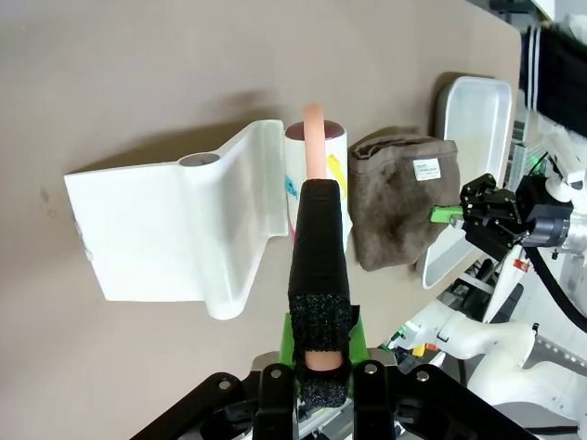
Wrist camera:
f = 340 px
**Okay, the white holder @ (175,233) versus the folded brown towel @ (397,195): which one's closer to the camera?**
the white holder

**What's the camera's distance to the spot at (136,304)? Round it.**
10 in

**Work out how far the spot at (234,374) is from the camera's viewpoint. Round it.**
14 in

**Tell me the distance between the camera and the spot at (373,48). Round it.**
12 in

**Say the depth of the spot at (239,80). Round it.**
9 in

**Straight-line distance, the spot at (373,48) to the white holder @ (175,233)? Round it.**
11 in

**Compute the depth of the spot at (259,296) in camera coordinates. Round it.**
13 in

